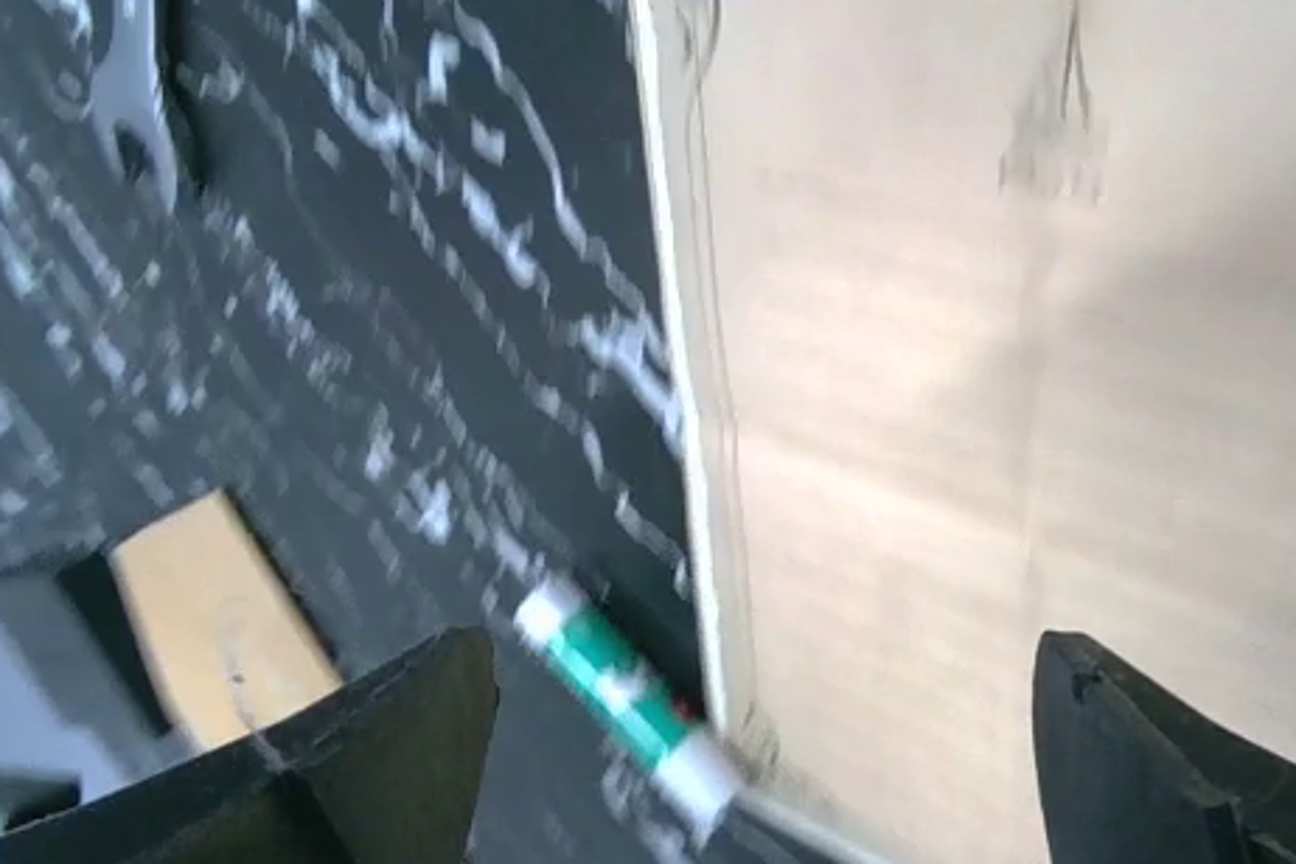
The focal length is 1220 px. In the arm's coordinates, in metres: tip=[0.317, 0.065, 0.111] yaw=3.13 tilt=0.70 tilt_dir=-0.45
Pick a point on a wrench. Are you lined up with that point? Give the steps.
Wrench: pixel (127, 79)
Spot straight below the gripper: (1113, 354)
Offset right in the picture: about -0.313 m
Offset up in the picture: about 0.003 m
Picture right, in the arm's axes = (cos(yaw), sin(yaw)) = (cos(3.13), sin(3.13)) = (-1.000, 0.012)
Picture up, in the arm's axes = (-sin(yaw), cos(yaw)) = (-0.012, -1.000)
Move = offset right * picture right + offset up * picture up = -0.313 * (-1.000, 0.012) + 0.003 * (-0.012, -1.000) = (0.313, -0.007) m
Goal = tip + move = (0.317, 0.065) + (0.313, -0.007) = (0.630, 0.058) m
Length of the move = sqrt(0.313^2 + (-0.007)^2) = 0.313 m
Lined up (within 0.02 m)? 0.313 >= 0.02, so no
